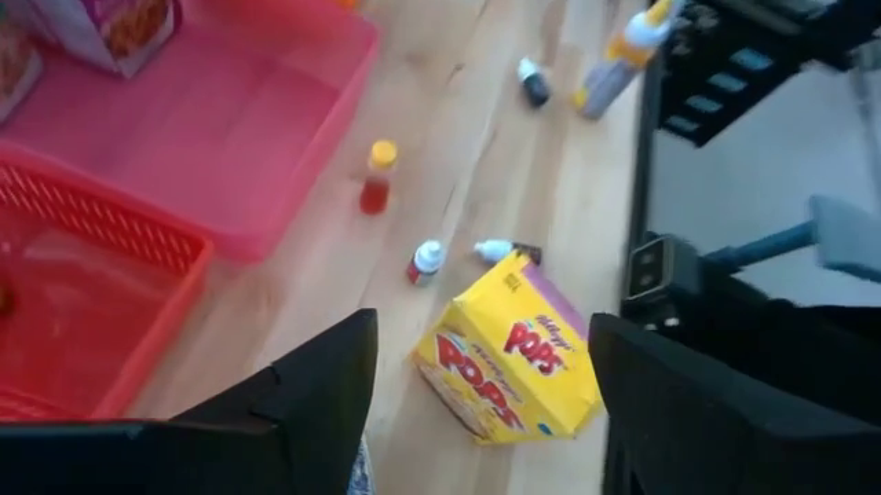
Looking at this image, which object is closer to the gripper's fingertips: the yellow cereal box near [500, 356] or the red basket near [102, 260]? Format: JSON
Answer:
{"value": "yellow cereal box"}
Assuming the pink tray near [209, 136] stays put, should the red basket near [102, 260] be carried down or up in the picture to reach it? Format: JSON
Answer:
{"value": "up"}
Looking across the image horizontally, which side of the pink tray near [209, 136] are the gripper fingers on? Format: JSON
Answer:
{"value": "right"}
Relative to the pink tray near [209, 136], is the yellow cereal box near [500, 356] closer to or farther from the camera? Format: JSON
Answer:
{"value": "closer"}
